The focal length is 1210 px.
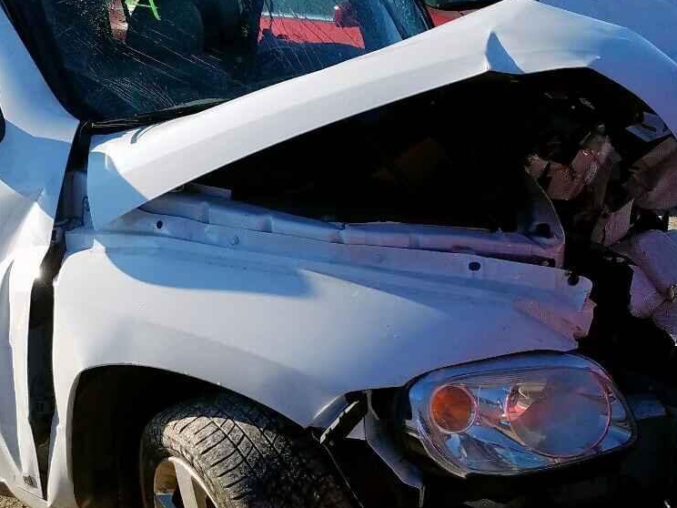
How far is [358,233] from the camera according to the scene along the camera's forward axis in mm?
2663

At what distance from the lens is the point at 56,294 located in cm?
293

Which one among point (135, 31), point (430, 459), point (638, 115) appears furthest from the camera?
point (135, 31)

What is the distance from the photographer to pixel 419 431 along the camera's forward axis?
2456mm

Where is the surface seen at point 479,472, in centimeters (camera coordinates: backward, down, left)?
(-245, 44, -28)

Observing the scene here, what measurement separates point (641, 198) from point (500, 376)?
0.86m

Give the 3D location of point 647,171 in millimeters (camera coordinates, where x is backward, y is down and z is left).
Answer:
(-3049, -199, -747)

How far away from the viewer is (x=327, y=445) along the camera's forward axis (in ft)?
8.51

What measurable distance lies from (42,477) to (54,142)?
881 millimetres

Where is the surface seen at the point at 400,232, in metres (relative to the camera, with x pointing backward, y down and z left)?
(-2.68, -0.05, -0.13)

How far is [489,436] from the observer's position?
2471mm

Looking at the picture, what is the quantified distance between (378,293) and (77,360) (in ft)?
2.60

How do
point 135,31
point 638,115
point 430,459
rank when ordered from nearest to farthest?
point 430,459, point 638,115, point 135,31

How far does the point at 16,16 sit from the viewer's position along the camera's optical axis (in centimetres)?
332

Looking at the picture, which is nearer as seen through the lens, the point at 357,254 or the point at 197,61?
the point at 357,254

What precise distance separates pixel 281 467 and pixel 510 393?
1.66ft

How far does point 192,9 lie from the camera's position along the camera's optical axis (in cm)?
358

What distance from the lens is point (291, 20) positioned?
3797mm

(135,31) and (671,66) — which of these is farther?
(135,31)

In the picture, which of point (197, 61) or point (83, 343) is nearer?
point (83, 343)

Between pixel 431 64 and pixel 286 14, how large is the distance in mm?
1390

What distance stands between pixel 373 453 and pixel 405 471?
14 cm

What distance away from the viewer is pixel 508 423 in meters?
2.49
